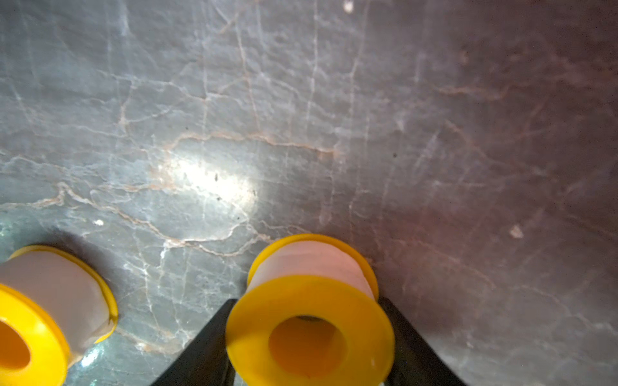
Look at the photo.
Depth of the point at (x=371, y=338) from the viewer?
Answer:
From the viewpoint of this photo, the point at (x=371, y=338) is 6.5 centimetres away.
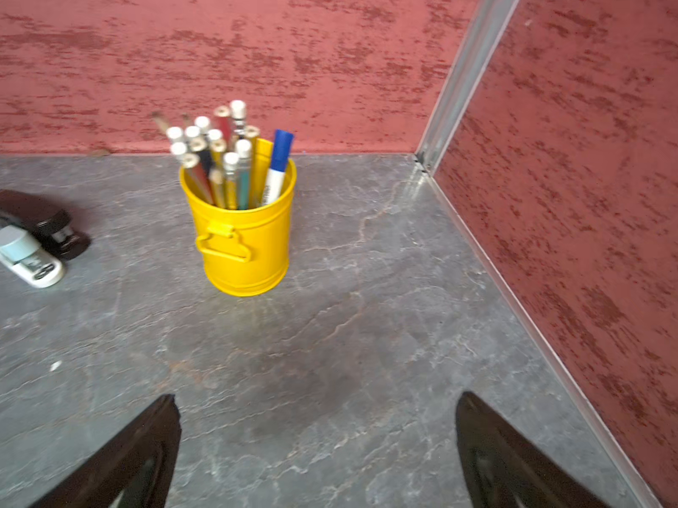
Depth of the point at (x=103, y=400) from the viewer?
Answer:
From the viewpoint of this photo, the point at (x=103, y=400) is 20.9 centimetres away.
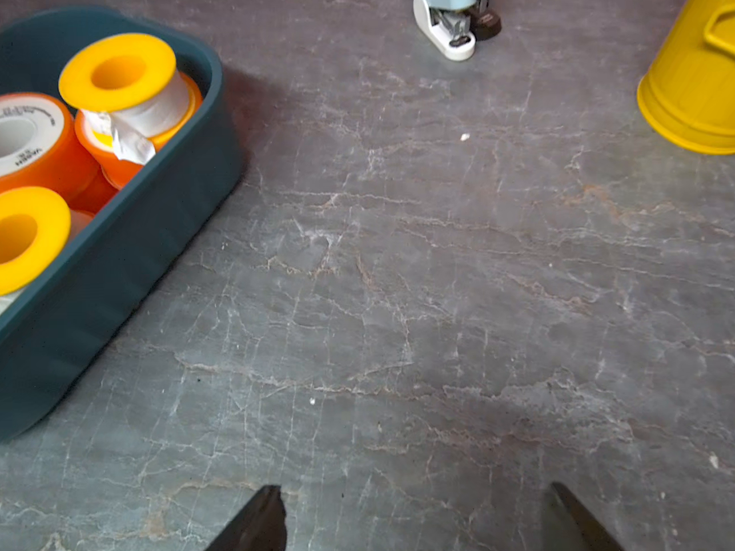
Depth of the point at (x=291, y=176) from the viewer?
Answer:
From the viewpoint of this photo, the point at (x=291, y=176) is 28.1 centimetres away.
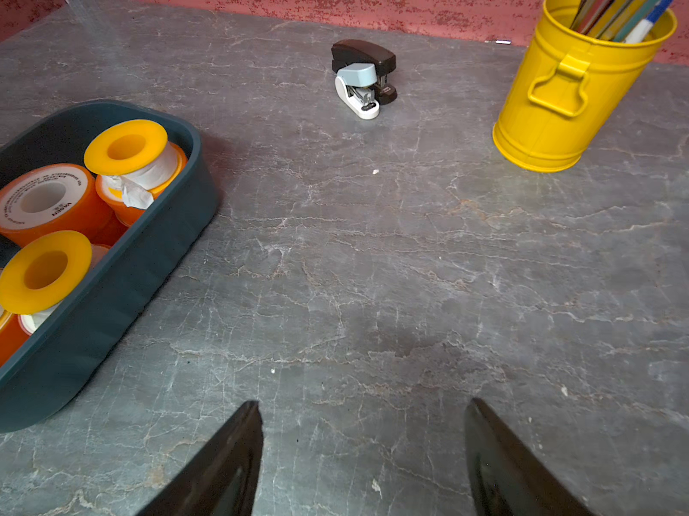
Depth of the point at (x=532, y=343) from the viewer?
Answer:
From the viewpoint of this photo, the point at (x=532, y=343) is 21.0 centimetres away.
